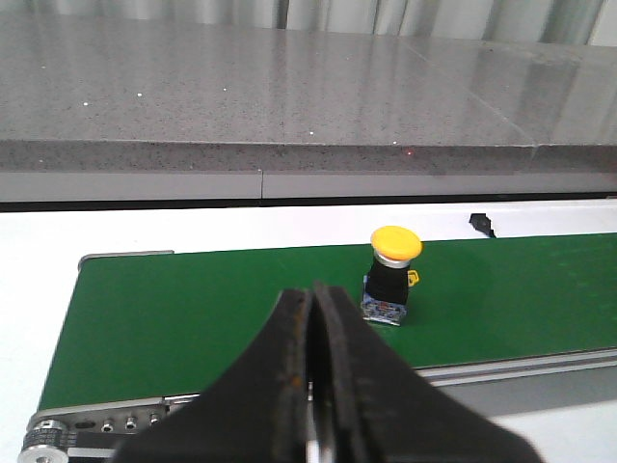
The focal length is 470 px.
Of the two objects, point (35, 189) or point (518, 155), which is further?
point (518, 155)

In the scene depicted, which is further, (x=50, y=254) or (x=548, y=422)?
(x=50, y=254)

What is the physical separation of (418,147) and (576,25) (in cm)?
91.9

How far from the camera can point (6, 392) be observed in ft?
1.239

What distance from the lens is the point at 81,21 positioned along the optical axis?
101.2 cm

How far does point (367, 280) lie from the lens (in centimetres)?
39.3

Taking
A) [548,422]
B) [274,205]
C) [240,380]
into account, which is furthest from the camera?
[274,205]

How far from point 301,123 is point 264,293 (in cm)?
31.0

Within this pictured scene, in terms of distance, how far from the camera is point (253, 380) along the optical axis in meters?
0.074

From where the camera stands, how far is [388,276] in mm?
371

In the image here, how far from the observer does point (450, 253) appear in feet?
1.530

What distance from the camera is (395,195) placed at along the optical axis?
0.676 meters

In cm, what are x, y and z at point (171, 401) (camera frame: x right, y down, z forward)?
(-8.9, 12.4, 30.8)

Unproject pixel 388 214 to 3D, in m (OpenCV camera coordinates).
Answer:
(0.108, 0.006, 0.648)

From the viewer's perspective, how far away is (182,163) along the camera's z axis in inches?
22.92

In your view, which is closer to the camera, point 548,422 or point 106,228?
point 548,422

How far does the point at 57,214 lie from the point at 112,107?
0.158 metres

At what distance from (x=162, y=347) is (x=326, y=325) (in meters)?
0.278

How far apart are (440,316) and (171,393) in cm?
21.5

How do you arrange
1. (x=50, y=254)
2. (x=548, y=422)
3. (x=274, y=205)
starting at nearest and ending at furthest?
(x=548, y=422), (x=50, y=254), (x=274, y=205)

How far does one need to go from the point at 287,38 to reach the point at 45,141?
2.139 ft

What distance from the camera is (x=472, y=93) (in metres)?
0.825

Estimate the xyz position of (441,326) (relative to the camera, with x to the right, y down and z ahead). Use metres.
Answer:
(0.106, 0.093, 0.381)
